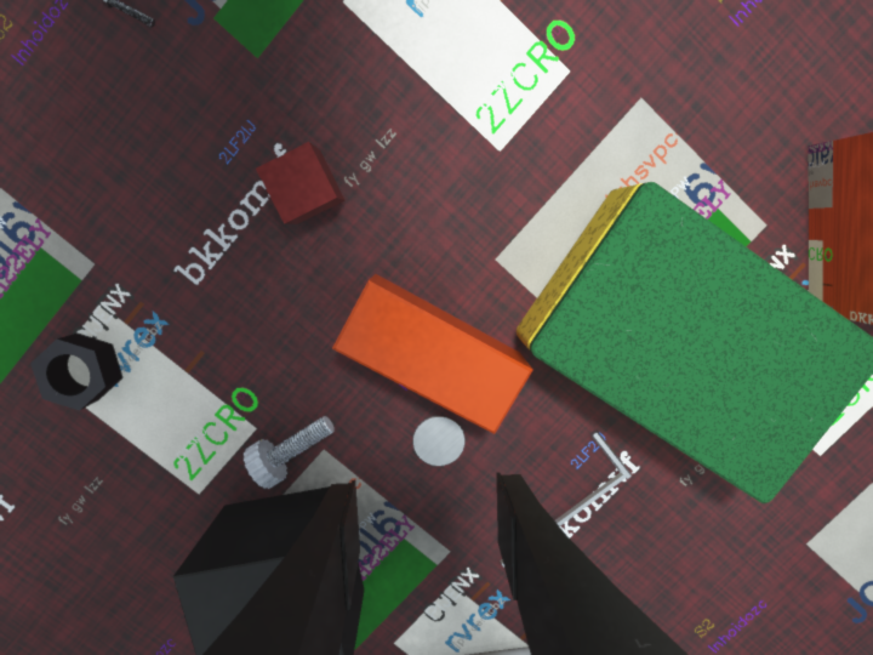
<question>What planar move lines the claw up with the cube at (247, 563), no forward motion?</question>
<answer>Roughly 6.1 centimeters left and 5.3 centimeters down.</answer>
<question>how far sideways is the nut from the tool tip</question>
<answer>Roughly 14.7 centimeters left for the nut.</answer>
<question>The gripper must shift which way to line up with the sponge at (697, 339), left or right?</question>
<answer>It's right for the sponge at (697, 339).</answer>
